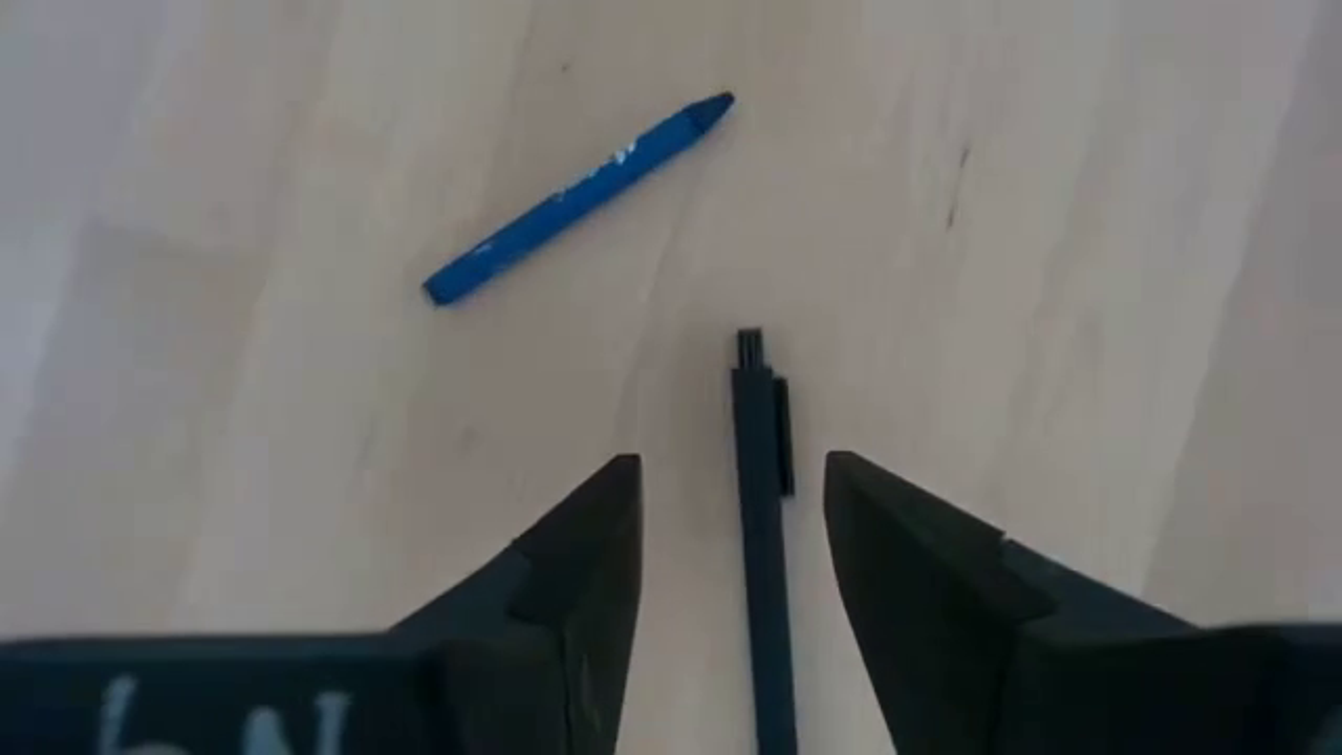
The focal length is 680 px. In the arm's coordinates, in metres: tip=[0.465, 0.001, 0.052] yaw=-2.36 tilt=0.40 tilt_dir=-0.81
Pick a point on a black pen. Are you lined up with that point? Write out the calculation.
Black pen: at (760, 523)
Going straight down, the gripper lands at: (708, 458)
Gap right in the picture ≈ 0.013 m
Gap up in the picture ≈ -0.016 m
Picture right, in the arm's axes = (cos(yaw), sin(yaw)) = (cos(-2.36), sin(-2.36)) = (-0.710, -0.704)
Picture up, in the arm's axes = (-sin(yaw), cos(yaw)) = (0.704, -0.710)
Move = gap right × picture right + gap up × picture up = 0.013 × (-0.710, -0.704) + (-0.016) × (0.704, -0.710) = (-0.020, 0.002) m
Goal = tip + move = (0.465, 0.001) + (-0.020, 0.002) = (0.445, 0.003) m
Length of the move = √((-0.020)² + 0.002²) = 0.02010 m
Lined up (within 0.02 m)? 0.02010 ≥ 0.02, so no
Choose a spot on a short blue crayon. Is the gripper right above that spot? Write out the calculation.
Short blue crayon: at (577, 198)
Going straight down, the gripper lands at: (708, 458)
Gap right in the picture ≈ -0.033 m
Gap up in the picture ≈ 0.064 m
Picture right, in the arm's axes = (cos(yaw), sin(yaw)) = (cos(-2.36), sin(-2.36)) = (-0.710, -0.704)
Picture up, in the arm's axes = (-sin(yaw), cos(yaw)) = (0.704, -0.710)
Move = gap right × picture right + gap up × picture up = -0.033 × (-0.710, -0.704) + 0.064 × (0.704, -0.710) = (0.068, -0.022) m
Goal = tip + move = (0.465, 0.001) + (0.068, -0.022) = (0.533, -0.021) m
Length of the move = √(0.068² + (-0.022)²) = 0.071 m
Lined up (within 0.02 m)? 0.071 ≥ 0.02, so no
